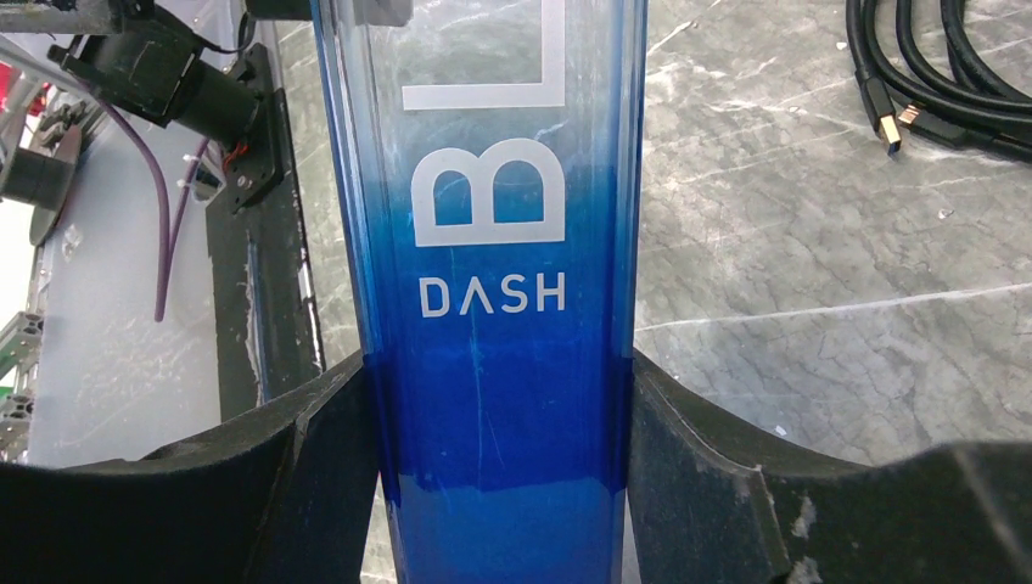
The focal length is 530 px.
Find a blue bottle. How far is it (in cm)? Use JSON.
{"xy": [484, 90], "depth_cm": 9.5}
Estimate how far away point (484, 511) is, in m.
0.120
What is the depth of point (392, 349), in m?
0.110
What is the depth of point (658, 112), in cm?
28.7
